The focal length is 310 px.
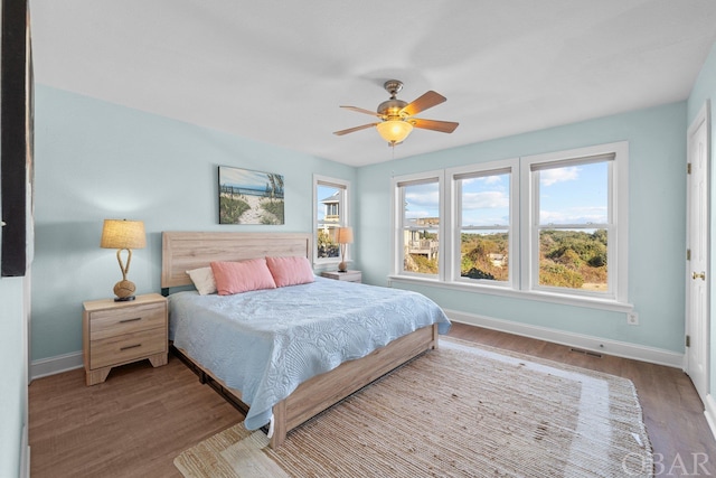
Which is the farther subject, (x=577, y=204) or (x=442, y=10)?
(x=577, y=204)

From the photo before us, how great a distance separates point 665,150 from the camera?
292cm

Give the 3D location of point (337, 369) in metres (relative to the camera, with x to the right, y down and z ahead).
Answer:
(-0.15, 0.92, 2.17)

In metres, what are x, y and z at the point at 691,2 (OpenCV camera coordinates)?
(1.79, -1.27, 1.66)

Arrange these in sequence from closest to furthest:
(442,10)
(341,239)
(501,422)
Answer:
(442,10)
(501,422)
(341,239)

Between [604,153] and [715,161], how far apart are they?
1309mm

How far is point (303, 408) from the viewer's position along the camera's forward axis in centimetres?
197

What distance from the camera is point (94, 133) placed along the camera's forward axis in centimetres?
285

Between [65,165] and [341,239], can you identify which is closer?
[65,165]

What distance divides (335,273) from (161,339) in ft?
8.09

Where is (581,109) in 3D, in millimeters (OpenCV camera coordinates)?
(2188, -1272, 3027)

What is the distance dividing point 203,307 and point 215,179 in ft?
5.61

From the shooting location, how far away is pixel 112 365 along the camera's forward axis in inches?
101

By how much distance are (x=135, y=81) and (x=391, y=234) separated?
3686mm

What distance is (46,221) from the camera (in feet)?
8.61

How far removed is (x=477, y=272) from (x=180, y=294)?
3.63 m

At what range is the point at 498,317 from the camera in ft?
13.0

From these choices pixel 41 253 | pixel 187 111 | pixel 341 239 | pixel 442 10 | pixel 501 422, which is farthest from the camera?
pixel 341 239

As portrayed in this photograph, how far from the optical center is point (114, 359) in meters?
2.58

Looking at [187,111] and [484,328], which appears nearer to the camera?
[187,111]

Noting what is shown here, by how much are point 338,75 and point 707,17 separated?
2.23 metres

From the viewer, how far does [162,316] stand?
284 centimetres

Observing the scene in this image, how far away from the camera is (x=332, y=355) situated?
6.77ft
